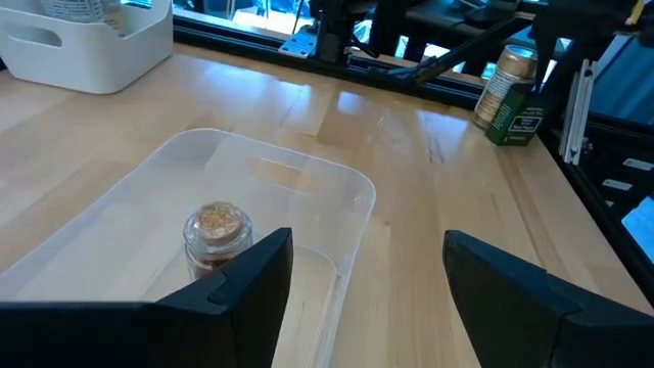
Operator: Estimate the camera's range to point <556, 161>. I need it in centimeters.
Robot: Approximately 47 cm.
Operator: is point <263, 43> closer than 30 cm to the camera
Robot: Nope.
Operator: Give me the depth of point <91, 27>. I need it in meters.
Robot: Approximately 0.34 m.
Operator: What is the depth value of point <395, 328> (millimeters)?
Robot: Approximately 228 mm.
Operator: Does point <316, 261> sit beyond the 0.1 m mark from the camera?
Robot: Yep.
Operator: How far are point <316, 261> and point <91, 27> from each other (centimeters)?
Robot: Approximately 33 cm.
